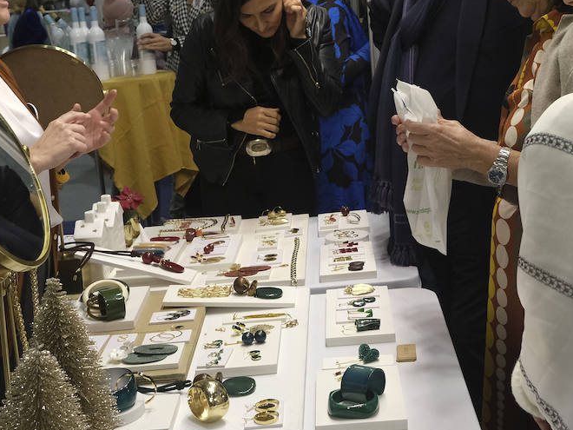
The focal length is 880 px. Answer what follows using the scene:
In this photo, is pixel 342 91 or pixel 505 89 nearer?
pixel 505 89

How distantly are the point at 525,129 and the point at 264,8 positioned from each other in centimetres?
138

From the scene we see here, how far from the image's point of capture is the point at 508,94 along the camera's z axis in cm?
204

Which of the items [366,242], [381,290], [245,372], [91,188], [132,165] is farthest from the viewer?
[91,188]

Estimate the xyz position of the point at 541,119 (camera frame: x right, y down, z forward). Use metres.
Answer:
(0.34, -0.13, 1.16)

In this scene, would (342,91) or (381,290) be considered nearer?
(381,290)

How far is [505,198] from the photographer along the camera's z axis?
1885 mm

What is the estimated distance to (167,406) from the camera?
1.64 m

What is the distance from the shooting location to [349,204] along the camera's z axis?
11.4 feet

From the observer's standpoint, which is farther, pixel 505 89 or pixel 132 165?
pixel 132 165

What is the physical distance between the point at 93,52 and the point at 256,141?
113 inches

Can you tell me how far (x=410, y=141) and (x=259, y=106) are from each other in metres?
1.29

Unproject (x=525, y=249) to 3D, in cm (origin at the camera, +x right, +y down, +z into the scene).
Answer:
(33, 5, 119)

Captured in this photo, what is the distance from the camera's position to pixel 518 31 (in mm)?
2316

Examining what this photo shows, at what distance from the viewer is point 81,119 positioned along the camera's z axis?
6.31 ft

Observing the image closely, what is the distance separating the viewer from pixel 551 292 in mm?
1148

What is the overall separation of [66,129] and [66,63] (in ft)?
4.82

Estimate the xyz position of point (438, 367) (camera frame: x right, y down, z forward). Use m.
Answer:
(0.30, 0.30, 1.74)

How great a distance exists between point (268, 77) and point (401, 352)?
162 cm

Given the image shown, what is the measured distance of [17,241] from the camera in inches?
53.5

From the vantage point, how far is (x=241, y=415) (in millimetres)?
1609

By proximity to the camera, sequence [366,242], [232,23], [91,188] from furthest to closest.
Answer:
[91,188]
[232,23]
[366,242]

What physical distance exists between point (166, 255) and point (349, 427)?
1.22m
